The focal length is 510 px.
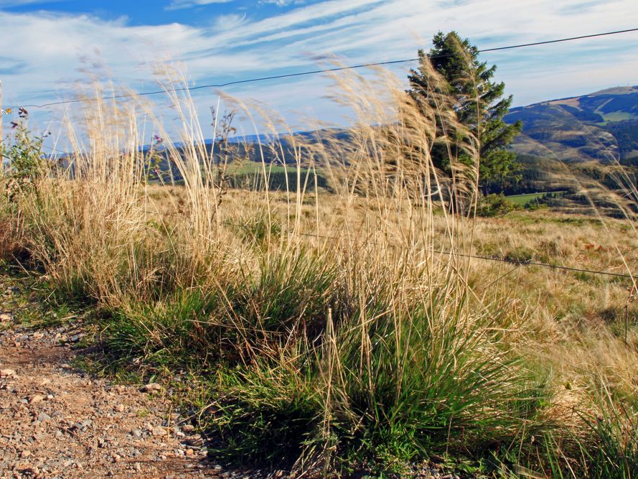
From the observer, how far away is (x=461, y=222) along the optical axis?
9.83 ft

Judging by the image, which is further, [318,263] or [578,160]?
[318,263]

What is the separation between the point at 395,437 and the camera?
7.37 ft

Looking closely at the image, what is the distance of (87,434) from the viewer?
2.43 m

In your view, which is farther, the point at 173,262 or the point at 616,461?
the point at 173,262

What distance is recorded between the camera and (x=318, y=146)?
10.3 ft

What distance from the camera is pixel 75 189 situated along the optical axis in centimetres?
488

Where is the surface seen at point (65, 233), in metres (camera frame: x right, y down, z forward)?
(-2.16, -0.06, 4.32)

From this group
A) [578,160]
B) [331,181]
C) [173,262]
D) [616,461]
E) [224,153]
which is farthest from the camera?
[224,153]

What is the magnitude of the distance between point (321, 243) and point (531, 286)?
324cm

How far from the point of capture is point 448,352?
2399mm

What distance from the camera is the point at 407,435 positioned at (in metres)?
2.26

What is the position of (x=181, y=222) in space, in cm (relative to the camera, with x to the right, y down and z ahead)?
(-108, -13, 399)

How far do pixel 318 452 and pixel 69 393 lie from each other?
4.82ft

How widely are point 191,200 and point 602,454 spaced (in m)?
3.10

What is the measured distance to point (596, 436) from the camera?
7.24ft

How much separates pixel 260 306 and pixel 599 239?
8864 millimetres

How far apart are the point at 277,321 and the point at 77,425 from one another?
118 cm

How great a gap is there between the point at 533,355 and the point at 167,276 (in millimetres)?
2576

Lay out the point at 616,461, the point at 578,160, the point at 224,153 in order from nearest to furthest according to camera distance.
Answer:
the point at 616,461 → the point at 578,160 → the point at 224,153

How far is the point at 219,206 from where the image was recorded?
13.5 feet

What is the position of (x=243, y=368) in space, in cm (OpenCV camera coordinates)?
(-44, 75, 298)
